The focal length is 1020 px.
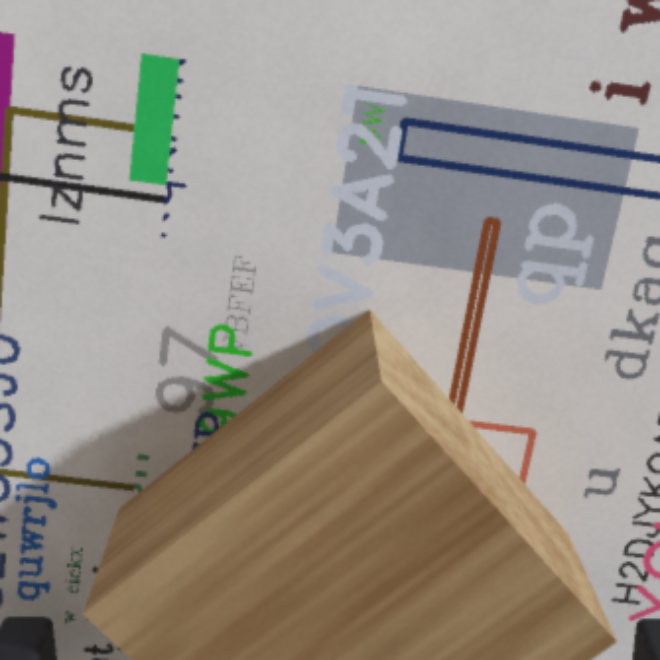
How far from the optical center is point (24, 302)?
0.135 meters

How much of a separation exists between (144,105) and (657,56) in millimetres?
64

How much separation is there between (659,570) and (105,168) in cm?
9.7

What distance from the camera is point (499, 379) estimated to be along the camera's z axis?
0.461 ft

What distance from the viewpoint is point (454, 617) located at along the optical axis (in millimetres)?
125

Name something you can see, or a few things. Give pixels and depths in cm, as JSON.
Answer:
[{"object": "book", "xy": [282, 160], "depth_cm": 12.9}, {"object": "block", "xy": [347, 580], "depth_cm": 12.3}]

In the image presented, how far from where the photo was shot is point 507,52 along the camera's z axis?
0.125 meters

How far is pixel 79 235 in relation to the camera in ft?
0.433

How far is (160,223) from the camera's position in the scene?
132mm

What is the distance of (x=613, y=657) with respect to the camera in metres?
0.157

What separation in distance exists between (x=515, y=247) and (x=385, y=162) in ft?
0.068

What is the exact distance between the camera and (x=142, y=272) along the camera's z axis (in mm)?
134

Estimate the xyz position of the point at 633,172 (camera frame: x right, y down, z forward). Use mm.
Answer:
(39, -20, 131)

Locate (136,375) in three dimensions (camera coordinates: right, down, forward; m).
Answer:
(-0.026, 0.006, 0.139)
